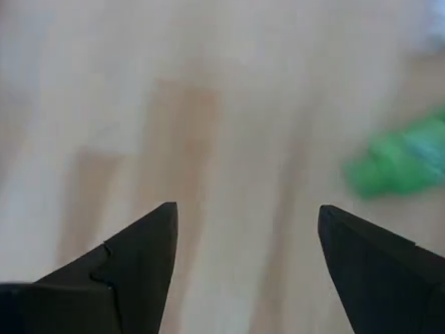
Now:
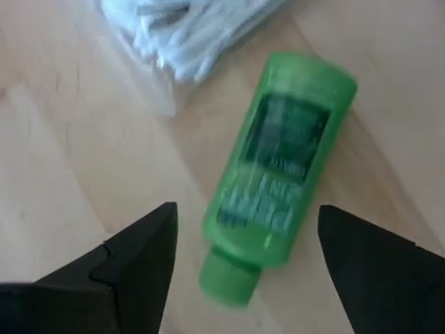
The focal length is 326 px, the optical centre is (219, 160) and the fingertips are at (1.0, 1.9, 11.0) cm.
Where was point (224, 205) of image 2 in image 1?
[412, 141]
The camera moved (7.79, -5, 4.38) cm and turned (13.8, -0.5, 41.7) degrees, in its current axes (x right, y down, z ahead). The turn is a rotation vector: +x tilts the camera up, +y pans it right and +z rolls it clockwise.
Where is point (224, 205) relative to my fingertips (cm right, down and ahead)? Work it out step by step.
In image 1: (412, 141)
Lens distortion: small
Corrected for the turn = (412, 141) rotated by (-13.8, 0.5, -41.7) degrees = (376, 91)
Parallax in x = 376 - 224 = 152 px
Pixels from centre = 376 - 219 = 157 px
Depth = (focal length · move right - pixels from centre · move ahead) / parallax = (326 · 7.79 - 157 · 4.38) / 152 = (2539.54 - 687.66) / 152 = 1851.88 / 152 = 12.2 cm
Right of the camera = (x - centre x) · depth / focal length = (224 - 219) · 12.2 / 326 = 0.2 cm
Down from the camera = (y - centre y) · depth / focal length = (205 - 160) · 12.2 / 326 = 1.7 cm
From the fingertips = (right, down, depth) - fingertips = (0.2, 1.7, 12.2) - (1.0, 1.9, 11.0) = (-0.8, -0.2, 1.2) cm
Between the fingers? maybe
